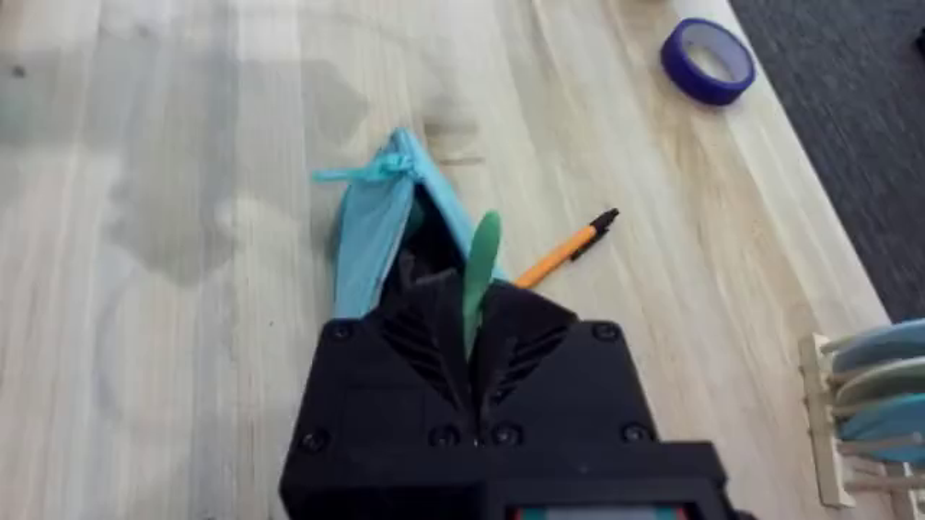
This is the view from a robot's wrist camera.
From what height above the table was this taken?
It's 32.7 cm up.

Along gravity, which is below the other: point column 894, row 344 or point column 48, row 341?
It's point column 48, row 341.

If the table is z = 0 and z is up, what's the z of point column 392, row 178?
It's 8.5 cm up.

